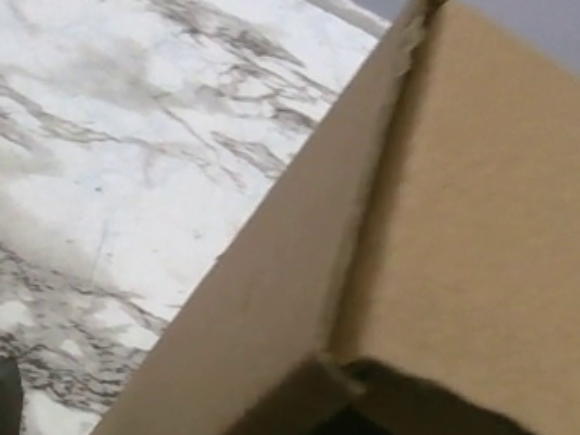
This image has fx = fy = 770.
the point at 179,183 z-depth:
328 millimeters
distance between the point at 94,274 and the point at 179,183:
69 millimeters
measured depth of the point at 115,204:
301 millimeters
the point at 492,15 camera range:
535 millimeters
